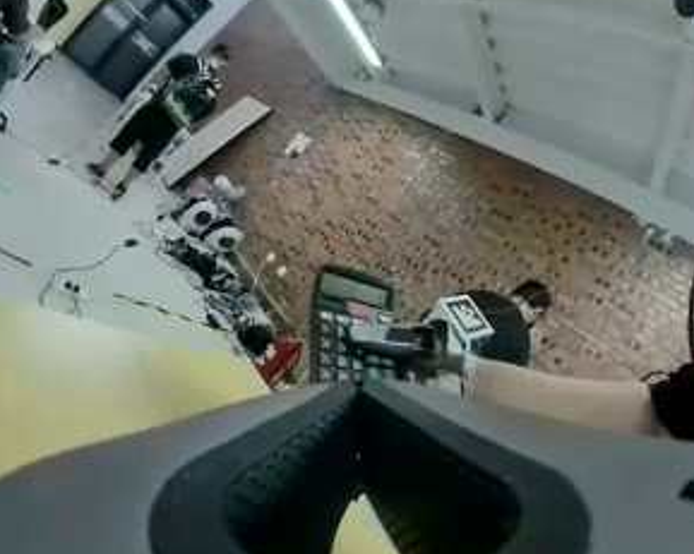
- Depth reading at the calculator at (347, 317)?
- Maybe 44 centimetres.
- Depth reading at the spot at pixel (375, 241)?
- Maybe 316 centimetres.
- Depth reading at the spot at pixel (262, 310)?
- Maybe 336 centimetres.
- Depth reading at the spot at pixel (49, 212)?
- Maybe 172 centimetres.
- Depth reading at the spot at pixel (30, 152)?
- Maybe 195 centimetres.
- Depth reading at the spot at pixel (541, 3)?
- Maybe 165 centimetres.
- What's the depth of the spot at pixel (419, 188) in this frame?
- Its depth is about 312 centimetres.
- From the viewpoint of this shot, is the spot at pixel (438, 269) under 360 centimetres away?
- yes
